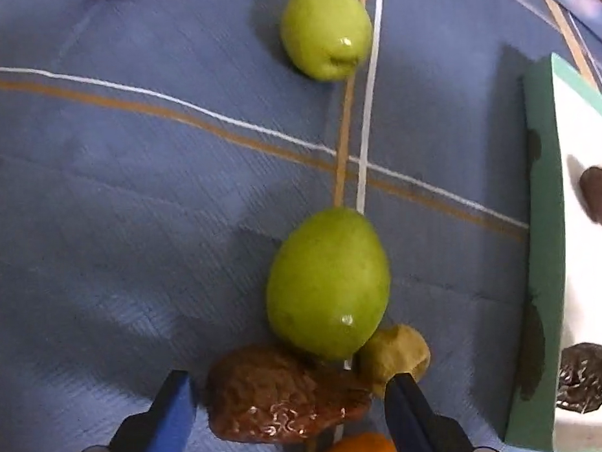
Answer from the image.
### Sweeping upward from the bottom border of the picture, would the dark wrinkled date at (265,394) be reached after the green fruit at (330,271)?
no

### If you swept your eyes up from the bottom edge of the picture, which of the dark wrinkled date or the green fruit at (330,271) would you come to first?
the dark wrinkled date

